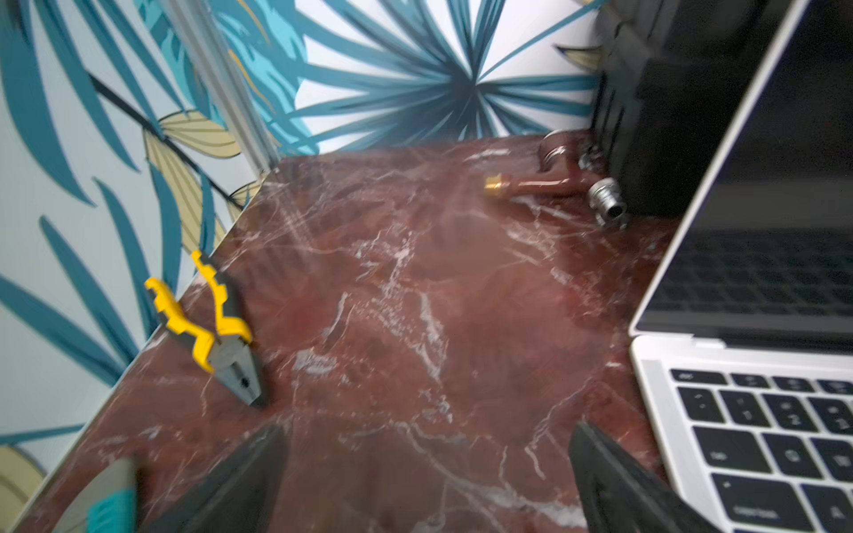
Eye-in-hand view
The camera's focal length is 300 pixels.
Input: how far is the hand from the laptop at the finger tips
[A] 4.1 inches
[B] 7.2 inches
[C] 2.4 inches
Output: B
